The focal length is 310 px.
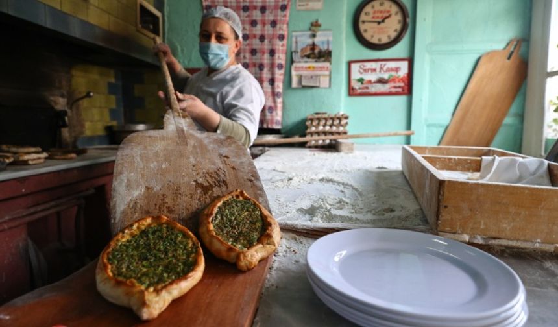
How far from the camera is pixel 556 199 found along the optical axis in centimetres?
88

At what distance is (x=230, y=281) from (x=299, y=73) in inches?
144

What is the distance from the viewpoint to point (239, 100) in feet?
5.63

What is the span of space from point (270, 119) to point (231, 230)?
3329 millimetres

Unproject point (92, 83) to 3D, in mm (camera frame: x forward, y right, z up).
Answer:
(3148, -1871, 804)

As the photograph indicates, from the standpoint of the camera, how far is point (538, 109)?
11.3 ft

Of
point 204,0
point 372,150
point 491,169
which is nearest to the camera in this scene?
point 491,169

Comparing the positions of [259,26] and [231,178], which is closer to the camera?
[231,178]

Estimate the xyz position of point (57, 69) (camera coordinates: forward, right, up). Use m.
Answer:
(2.62, -1.85, 0.79)

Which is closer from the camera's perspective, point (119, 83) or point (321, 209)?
point (321, 209)

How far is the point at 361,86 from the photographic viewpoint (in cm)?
406

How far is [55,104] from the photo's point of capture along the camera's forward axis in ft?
8.55

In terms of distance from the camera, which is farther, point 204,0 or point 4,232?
point 204,0

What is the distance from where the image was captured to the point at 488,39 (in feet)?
12.2

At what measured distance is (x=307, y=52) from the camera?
405cm

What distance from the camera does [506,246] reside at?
97 cm

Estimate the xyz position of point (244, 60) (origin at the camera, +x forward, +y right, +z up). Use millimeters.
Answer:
(4121, -456, 1359)

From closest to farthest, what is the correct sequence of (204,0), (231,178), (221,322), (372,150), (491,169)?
1. (221,322)
2. (231,178)
3. (491,169)
4. (372,150)
5. (204,0)

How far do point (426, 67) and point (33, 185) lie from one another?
4039 mm

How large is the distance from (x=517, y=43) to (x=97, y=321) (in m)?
4.64

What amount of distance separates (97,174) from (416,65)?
364 cm

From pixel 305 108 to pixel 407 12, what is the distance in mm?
1695

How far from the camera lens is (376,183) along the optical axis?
69.2 inches
